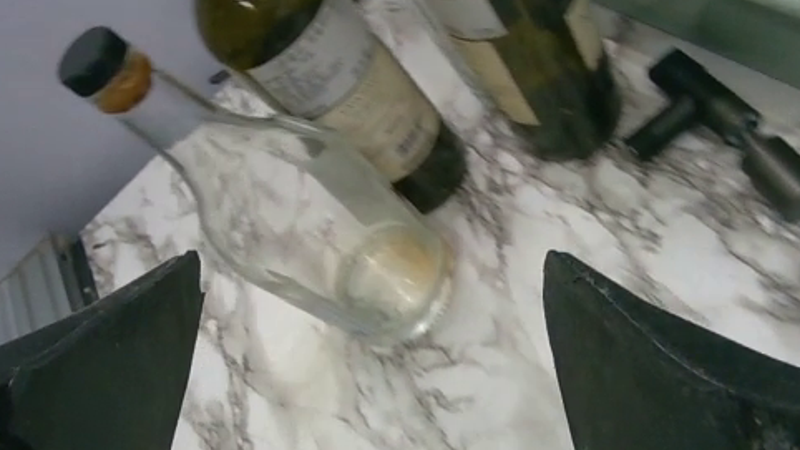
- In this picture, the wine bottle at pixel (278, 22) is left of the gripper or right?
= left
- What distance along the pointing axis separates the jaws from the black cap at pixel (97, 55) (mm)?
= 112
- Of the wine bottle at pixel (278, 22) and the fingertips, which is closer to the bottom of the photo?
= the fingertips
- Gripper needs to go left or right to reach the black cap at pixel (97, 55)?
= left
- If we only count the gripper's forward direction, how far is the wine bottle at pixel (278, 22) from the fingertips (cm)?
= 17.9
